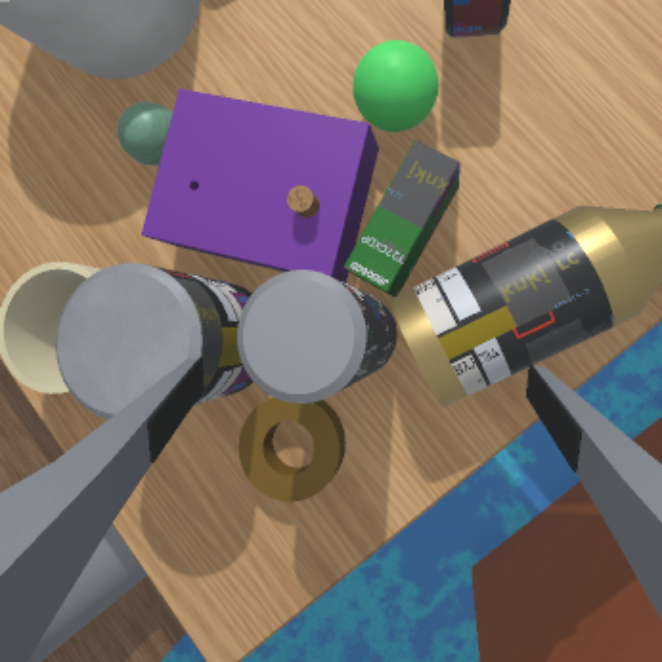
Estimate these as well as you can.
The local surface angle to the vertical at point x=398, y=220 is 90 deg.
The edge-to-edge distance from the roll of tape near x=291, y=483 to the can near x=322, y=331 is 2.0 centimeters.
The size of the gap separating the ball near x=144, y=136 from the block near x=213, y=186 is 0.7 centimeters.
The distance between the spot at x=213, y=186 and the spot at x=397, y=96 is 11.8 centimeters.
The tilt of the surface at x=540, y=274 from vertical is 75 deg.
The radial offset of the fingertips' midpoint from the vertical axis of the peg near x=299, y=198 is 10.1 centimeters.
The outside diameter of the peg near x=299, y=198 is 1.5 centimeters.
